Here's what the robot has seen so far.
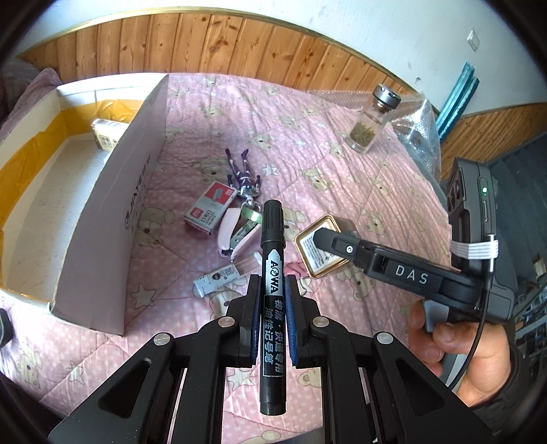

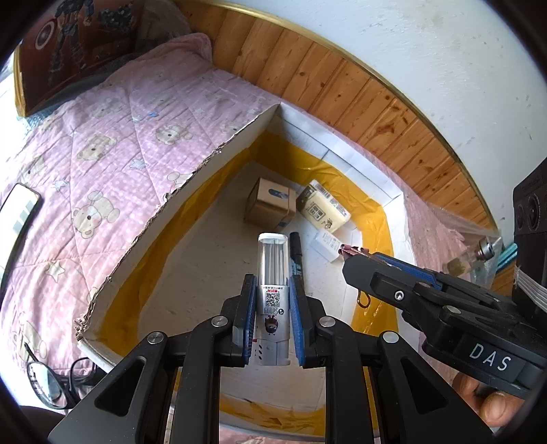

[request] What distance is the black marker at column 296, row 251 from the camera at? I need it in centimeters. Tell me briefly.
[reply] Roughly 26.4cm.
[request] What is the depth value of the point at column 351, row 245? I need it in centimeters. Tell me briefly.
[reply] 32.2cm or so.
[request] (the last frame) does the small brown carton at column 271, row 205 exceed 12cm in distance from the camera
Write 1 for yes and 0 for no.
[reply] 1
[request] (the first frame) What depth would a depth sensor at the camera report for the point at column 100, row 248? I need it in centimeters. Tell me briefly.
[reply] Depth: 11.4cm.
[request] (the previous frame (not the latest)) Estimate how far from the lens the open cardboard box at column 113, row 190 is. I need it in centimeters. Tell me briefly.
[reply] Its depth is about 12.8cm.
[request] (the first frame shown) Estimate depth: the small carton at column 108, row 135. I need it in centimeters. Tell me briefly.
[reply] It's about 21.9cm away.
